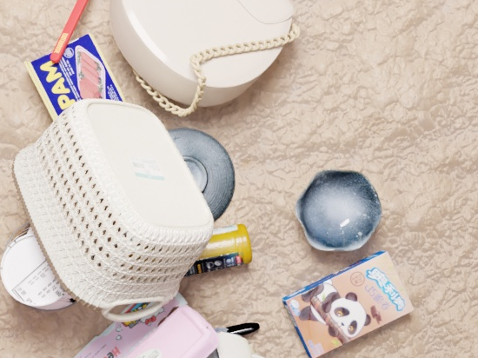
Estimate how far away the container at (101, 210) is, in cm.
92.6
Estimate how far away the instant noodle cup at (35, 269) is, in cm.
98.9
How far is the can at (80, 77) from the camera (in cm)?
101.4
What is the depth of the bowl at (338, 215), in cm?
103.6
